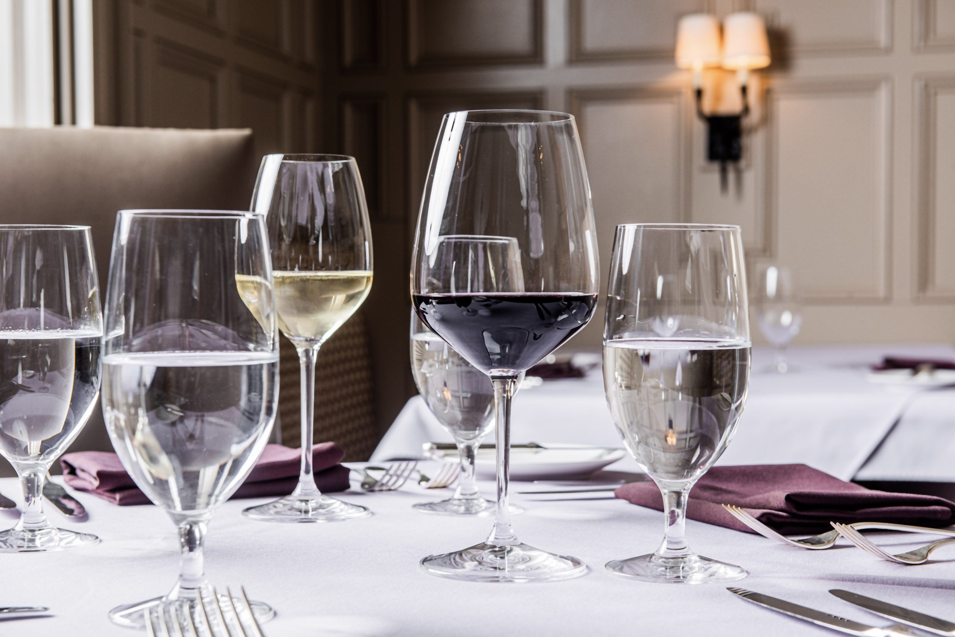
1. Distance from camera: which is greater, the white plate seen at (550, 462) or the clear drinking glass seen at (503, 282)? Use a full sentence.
Measured from the camera, the farther of the white plate seen at (550, 462) and the clear drinking glass seen at (503, 282) is the white plate.
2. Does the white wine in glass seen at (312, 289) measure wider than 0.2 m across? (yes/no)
No.
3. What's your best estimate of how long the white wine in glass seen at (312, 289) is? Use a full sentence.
The longest side of the white wine in glass seen at (312, 289) is approximately 0.232 m.
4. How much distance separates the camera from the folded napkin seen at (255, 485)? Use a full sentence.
Along the camera's viewing axis, the folded napkin seen at (255, 485) is 0.977 m out.
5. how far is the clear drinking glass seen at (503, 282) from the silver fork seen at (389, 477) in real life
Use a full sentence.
From the silver fork seen at (389, 477) to the clear drinking glass seen at (503, 282) it is 0.263 m.
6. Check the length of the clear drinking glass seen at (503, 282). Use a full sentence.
Physically, the clear drinking glass seen at (503, 282) is about 0.251 m in length.
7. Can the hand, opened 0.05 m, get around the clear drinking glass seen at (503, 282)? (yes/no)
No.
